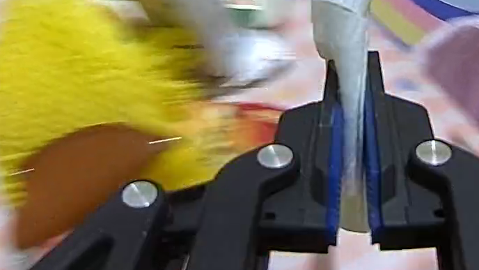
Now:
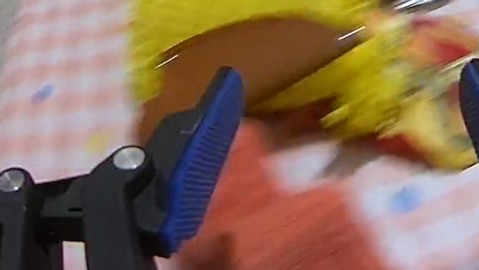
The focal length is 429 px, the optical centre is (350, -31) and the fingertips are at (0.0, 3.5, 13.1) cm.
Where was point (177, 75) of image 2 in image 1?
[36, 183]
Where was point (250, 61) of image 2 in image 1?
[89, 168]
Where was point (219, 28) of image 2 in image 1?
[60, 139]
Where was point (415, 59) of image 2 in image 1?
[241, 146]
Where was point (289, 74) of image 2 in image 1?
[120, 179]
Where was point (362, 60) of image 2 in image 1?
[181, 156]
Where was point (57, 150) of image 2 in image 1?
out of view
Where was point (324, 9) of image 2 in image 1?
[139, 115]
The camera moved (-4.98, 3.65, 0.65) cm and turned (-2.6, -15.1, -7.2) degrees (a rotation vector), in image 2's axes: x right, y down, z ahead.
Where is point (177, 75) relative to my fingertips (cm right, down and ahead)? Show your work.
Same point in image 1: (36, 183)
Lens distortion: too large to triangulate
Depth by eye ≈ 21.5 cm
Right of the camera ≈ -9.4 cm
Down from the camera ≈ 5.7 cm
Offset = (right, down, depth) - fingertips = (-9.4, 5.7, 21.5) - (0.0, 3.5, 13.1) = (-9.4, 2.2, 8.4) cm
Is that point where the fingertips would close? no
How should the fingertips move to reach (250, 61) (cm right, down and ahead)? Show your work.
Same point in image 1: (89, 168)
Lens distortion: too large to triangulate
Depth by eye ≈ 21.0 cm
Right of the camera = (x - centre x) * depth / focal length = (250 - 350) * 21.0 / 429 = -4.9 cm
Down from the camera = (y - centre y) * depth / focal length = (61 - (-31)) * 21.0 / 429 = 4.5 cm
Offset = (right, down, depth) - fingertips = (-4.9, 4.5, 21.0) - (0.0, 3.5, 13.1) = (-4.9, 1.0, 7.9) cm
Is that point where the fingertips would close? no
